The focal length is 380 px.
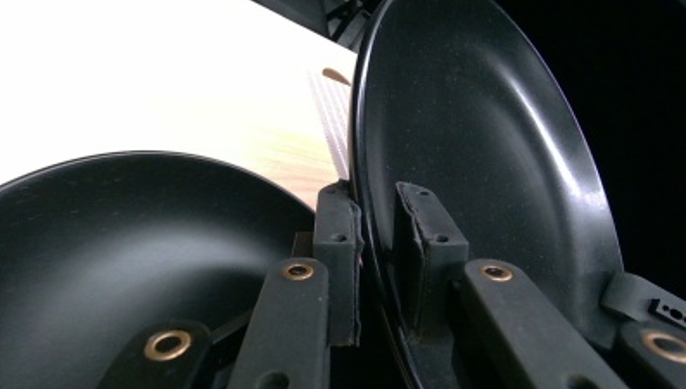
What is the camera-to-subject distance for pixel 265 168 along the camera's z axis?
0.278 meters

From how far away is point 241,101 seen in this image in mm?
302

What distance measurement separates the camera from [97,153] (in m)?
0.202

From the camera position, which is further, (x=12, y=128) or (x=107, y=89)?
(x=107, y=89)

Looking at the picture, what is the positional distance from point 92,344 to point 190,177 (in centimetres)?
8.4

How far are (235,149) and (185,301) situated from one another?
4.73 inches

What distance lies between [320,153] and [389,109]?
0.569ft

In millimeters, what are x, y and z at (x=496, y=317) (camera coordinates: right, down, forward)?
(24, 19, 58)

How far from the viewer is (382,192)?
0.476ft

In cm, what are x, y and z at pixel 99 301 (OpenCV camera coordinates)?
(-10.6, 4.6, 16.1)

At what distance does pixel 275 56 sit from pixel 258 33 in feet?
0.096

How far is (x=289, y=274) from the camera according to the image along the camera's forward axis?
2.75 inches

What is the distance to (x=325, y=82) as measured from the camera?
1.343 ft

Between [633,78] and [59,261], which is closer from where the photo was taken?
[59,261]

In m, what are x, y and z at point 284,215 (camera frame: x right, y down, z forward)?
(-0.034, 0.012, 0.219)

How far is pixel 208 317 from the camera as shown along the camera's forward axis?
0.188 metres

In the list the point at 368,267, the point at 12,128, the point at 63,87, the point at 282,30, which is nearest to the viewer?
the point at 368,267

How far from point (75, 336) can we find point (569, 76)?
0.965 feet

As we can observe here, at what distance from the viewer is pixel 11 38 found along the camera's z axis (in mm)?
205

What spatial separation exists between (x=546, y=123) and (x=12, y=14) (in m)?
0.320

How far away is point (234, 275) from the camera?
0.671 feet

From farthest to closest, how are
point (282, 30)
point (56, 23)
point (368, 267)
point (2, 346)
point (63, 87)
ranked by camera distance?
point (282, 30)
point (56, 23)
point (63, 87)
point (2, 346)
point (368, 267)

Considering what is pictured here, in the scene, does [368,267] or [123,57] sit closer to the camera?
[368,267]
